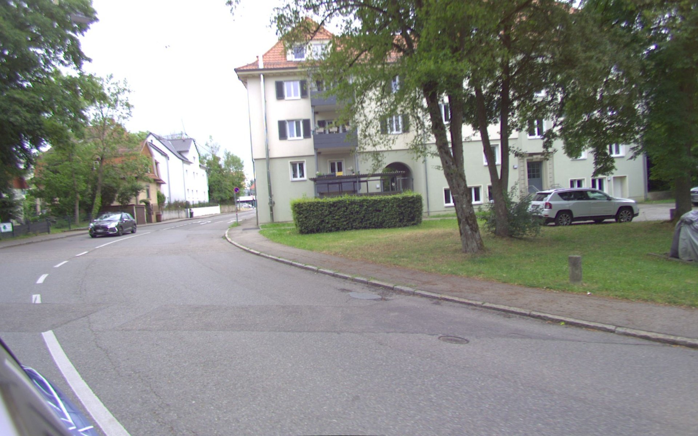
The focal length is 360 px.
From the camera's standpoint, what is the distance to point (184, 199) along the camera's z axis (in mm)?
55448

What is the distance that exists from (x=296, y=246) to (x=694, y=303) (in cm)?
1172

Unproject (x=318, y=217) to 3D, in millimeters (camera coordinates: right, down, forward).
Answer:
(-1211, 55, 17669)

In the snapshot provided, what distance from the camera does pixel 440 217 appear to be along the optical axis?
963 inches

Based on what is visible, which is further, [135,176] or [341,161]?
[135,176]

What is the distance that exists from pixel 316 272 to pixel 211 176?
70.9 m

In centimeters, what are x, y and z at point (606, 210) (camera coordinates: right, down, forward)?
(1110, -24, 1530)

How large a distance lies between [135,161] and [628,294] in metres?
39.3

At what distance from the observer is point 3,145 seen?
18.1 m

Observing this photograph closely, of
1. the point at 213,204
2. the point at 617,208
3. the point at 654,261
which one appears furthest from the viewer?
the point at 213,204

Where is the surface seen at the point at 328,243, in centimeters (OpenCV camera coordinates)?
(-61, 107, 1484)

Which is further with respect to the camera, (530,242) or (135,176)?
(135,176)

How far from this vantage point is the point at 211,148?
240ft

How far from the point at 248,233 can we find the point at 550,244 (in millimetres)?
17058

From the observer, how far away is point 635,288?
6012mm

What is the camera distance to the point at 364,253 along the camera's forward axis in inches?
461

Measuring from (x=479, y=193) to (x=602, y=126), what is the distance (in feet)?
53.3

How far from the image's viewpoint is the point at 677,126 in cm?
1083

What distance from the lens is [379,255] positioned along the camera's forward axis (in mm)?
11143

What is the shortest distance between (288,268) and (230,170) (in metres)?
69.6

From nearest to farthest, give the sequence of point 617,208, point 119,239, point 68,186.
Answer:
1. point 617,208
2. point 119,239
3. point 68,186

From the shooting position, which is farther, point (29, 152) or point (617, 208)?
point (29, 152)

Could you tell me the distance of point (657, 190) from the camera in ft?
91.7
